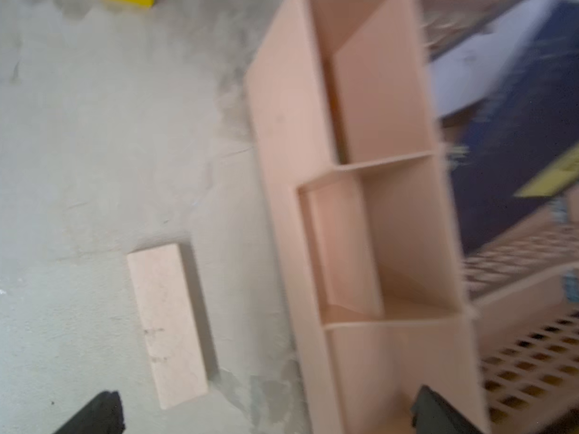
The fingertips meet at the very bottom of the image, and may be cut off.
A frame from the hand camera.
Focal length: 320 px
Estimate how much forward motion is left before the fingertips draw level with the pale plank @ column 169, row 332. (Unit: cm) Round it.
The approach depth from the fingertips to the pale plank @ column 169, row 332 is about 8 cm.
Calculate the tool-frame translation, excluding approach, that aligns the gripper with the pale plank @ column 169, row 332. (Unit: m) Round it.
To line the gripper up with the pale plank @ column 169, row 332 in its own frame, it should move 0.06 m to the left and 0.04 m down.
